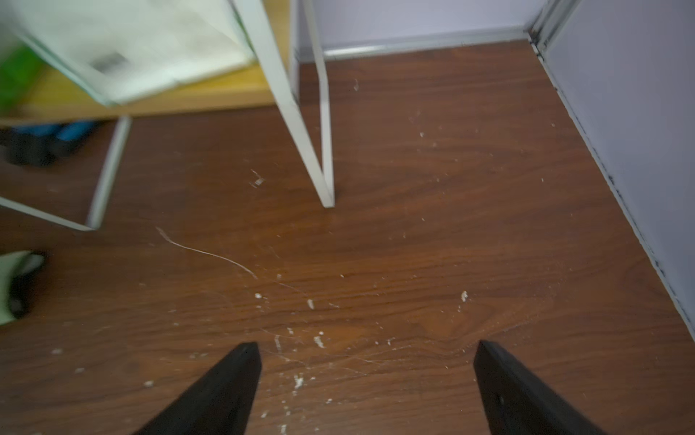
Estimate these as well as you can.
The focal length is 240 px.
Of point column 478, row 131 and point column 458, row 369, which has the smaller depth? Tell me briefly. Point column 458, row 369 sits closer.
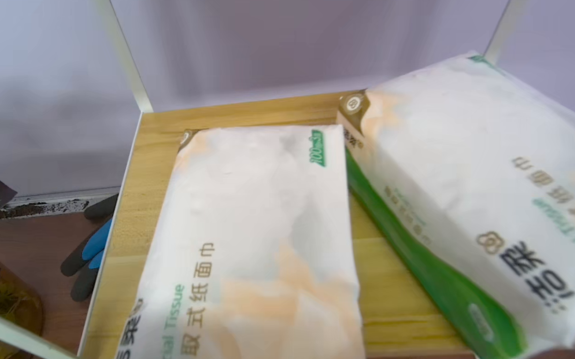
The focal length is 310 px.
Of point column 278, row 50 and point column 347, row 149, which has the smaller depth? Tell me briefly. Point column 347, row 149 sits closer.
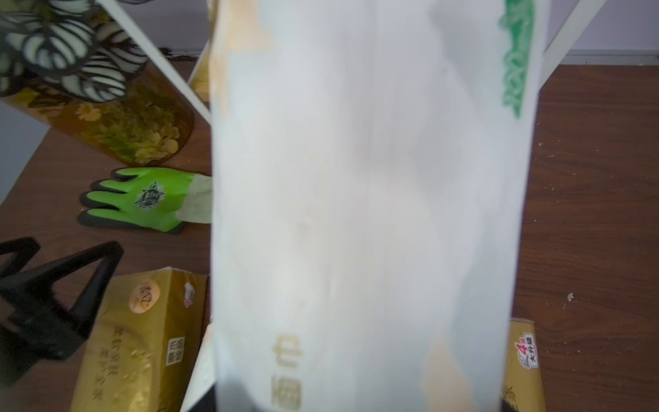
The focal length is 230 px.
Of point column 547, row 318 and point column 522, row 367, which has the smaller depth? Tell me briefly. Point column 522, row 367 sits closer.
